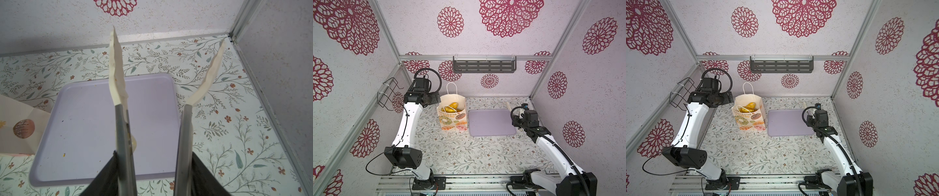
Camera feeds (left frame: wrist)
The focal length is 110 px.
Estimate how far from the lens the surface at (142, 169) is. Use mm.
258 millimeters
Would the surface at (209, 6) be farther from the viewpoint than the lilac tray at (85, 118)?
Yes
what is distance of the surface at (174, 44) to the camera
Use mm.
436 millimeters
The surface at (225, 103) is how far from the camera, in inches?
12.4 inches
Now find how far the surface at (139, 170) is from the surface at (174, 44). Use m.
0.410 meters
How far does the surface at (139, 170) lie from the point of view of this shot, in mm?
258 millimeters
